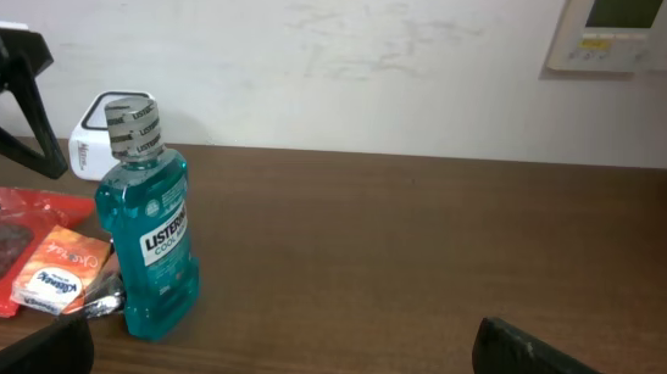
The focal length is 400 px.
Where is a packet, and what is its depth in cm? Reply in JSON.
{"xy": [55, 279], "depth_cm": 30.7}
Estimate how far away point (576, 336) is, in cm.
31.3
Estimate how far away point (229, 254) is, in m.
0.40
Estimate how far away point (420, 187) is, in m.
0.53
